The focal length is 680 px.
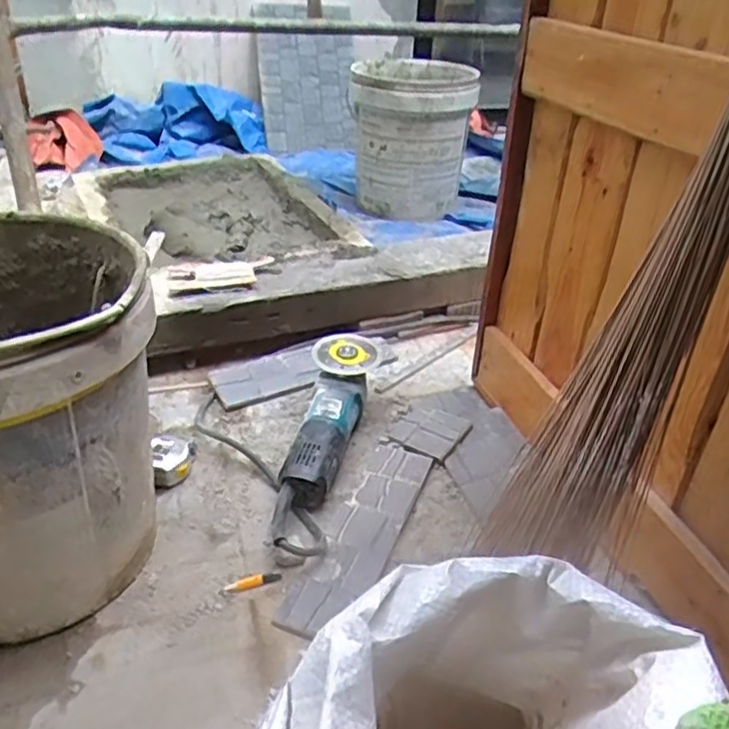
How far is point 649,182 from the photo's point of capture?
68.3cm

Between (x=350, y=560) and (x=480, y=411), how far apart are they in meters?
0.323

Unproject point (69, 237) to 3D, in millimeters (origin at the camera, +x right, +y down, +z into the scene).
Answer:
(-305, -132, 701)

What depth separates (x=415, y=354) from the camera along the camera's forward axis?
3.707ft

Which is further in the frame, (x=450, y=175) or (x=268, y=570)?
(x=450, y=175)

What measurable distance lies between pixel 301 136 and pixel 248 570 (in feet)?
5.410

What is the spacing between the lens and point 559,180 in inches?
31.37

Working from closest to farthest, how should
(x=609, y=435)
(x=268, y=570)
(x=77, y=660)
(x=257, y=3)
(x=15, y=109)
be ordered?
(x=609, y=435) < (x=77, y=660) < (x=268, y=570) < (x=15, y=109) < (x=257, y=3)

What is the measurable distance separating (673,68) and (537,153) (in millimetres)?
262

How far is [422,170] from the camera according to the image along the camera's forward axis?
5.249 ft

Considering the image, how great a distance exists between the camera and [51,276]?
72.4cm

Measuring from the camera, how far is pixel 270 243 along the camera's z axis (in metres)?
1.364

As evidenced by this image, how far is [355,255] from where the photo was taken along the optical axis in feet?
3.899

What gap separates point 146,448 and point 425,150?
3.690 feet

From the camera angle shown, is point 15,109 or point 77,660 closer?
point 77,660

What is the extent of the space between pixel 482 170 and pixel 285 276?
3.736ft

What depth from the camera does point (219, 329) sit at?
3.398 feet

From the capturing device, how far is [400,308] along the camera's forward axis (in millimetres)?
1158

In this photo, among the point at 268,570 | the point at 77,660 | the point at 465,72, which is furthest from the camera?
the point at 465,72

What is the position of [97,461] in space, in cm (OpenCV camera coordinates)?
(-23.4, 8.5, 59.4)

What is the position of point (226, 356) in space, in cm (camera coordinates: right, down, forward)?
(-22.0, -1.3, 107.8)

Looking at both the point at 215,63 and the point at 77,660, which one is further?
the point at 215,63

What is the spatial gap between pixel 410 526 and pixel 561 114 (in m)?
0.502
